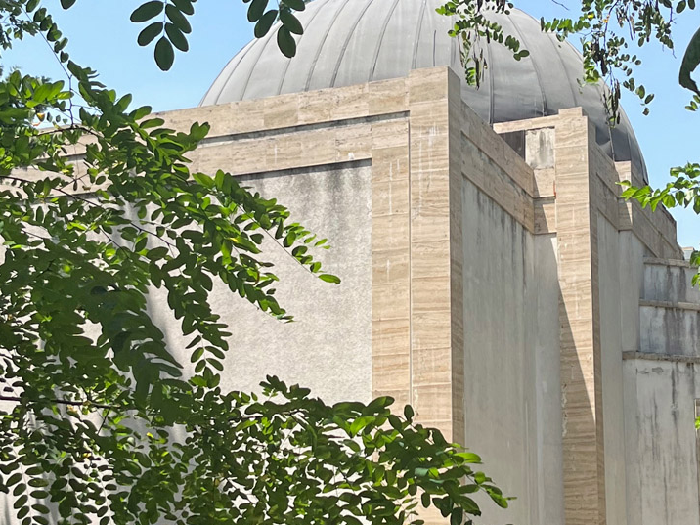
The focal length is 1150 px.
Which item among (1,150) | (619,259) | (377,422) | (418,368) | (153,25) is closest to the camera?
(153,25)

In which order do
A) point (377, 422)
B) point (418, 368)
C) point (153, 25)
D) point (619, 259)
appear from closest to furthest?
point (153, 25) → point (377, 422) → point (418, 368) → point (619, 259)

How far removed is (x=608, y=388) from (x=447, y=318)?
15.0ft

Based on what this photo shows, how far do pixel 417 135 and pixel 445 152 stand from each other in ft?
1.33

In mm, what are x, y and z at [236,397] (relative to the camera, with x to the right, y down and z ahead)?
(-476, 565, 4827)

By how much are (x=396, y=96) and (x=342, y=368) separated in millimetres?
3142

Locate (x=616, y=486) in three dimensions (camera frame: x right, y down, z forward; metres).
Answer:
(3.72, 3.13, 15.88)

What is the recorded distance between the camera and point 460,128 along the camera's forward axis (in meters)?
13.2

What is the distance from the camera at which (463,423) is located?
12556 millimetres

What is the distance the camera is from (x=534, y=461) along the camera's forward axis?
1474cm

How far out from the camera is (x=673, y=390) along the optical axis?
1679 cm

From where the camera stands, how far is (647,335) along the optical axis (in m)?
17.7

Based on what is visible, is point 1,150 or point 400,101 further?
point 400,101

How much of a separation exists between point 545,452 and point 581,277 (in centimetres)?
236

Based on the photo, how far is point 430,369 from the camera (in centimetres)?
1229

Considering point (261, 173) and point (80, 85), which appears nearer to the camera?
point (80, 85)

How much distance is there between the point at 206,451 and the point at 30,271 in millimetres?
1099

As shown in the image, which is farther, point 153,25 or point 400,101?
point 400,101

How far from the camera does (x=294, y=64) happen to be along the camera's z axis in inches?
746

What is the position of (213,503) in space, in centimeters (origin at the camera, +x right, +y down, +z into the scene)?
(-55, 97, 463)

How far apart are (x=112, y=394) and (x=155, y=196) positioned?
1.08 metres

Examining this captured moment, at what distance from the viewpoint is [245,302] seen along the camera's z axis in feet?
44.1

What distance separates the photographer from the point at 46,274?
375 cm
